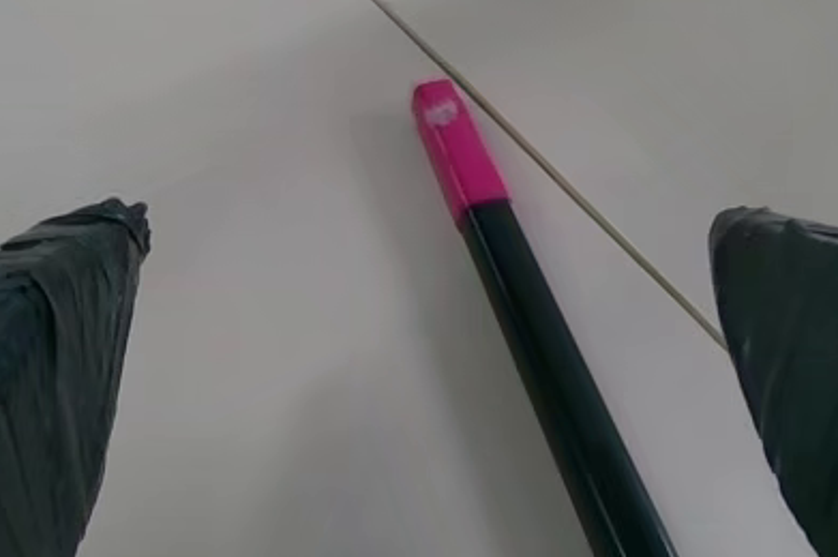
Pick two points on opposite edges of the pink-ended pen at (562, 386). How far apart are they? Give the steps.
Real size ≈ 1.0 cm
Edge pixels: (532, 401), (590, 374)
Size in pixels = √((590 − 532)² + (401 − 374)²) = 64 px
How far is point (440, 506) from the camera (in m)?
0.127
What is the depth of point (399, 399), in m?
0.138
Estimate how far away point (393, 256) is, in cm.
15.6
